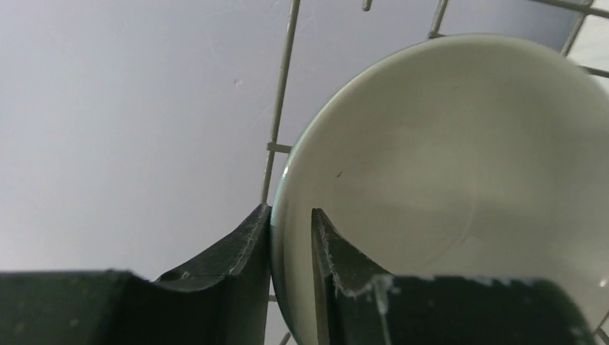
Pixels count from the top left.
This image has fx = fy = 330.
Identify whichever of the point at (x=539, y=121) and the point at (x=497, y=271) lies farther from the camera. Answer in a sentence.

As for the point at (x=539, y=121) and the point at (x=497, y=271), the farther away is the point at (x=497, y=271).

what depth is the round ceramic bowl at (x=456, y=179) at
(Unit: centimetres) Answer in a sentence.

Relative to the camera, the round ceramic bowl at (x=456, y=179) sits at a depth of 17.9 cm.

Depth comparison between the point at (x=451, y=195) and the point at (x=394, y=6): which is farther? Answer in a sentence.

Between the point at (x=394, y=6) and the point at (x=451, y=195), the one that lies farther from the camera is the point at (x=394, y=6).

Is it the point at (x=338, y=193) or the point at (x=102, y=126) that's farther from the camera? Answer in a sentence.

Between the point at (x=338, y=193) and the point at (x=102, y=126), the greater distance from the camera belongs to the point at (x=102, y=126).

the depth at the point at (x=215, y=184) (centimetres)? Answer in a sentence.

The picture puts the point at (x=215, y=184) at a depth of 36.1 cm.

